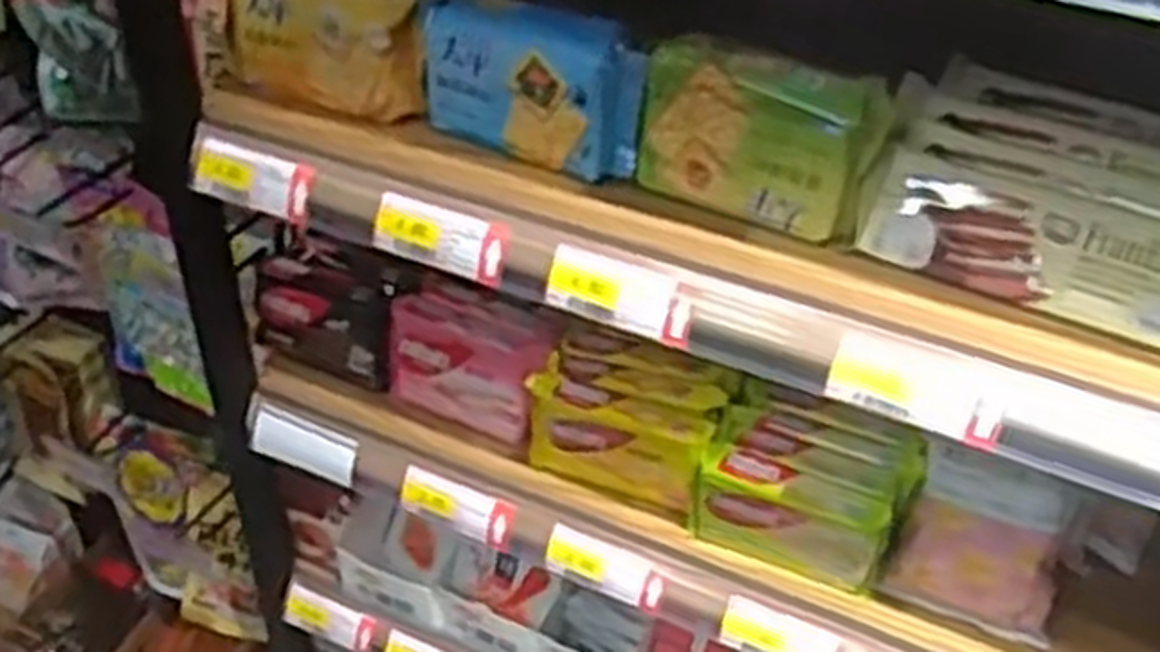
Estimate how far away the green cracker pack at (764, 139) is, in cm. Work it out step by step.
Edges: (645, 95), (880, 149)
True size ≈ 13.9 cm
Apparent size = √((880 − 645)² + (149 − 95)²) = 241 px
Focal length ≈ 1340 px
Depth = focal length × true size ÷ apparent size = 1340 × 13.9 ÷ 241 = 77.3 cm
